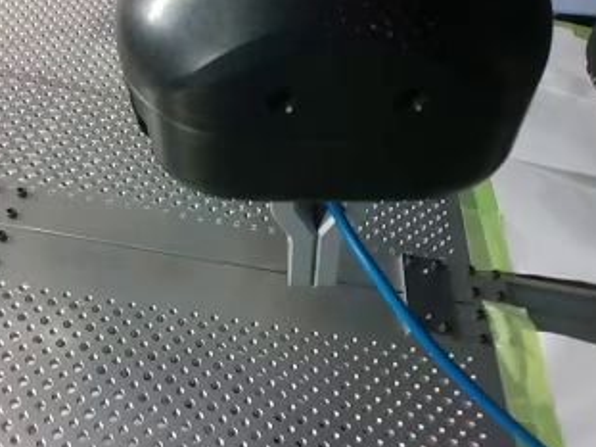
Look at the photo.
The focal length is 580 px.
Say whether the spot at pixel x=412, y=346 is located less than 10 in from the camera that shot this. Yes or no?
no
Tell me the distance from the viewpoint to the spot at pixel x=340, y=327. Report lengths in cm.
about 58.4 cm
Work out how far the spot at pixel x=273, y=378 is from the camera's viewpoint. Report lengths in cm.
about 52.9 cm
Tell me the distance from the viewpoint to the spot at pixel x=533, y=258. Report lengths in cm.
about 71.2 cm
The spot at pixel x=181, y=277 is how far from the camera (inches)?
about 22.8 in
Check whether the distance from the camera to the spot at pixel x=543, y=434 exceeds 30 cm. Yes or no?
yes
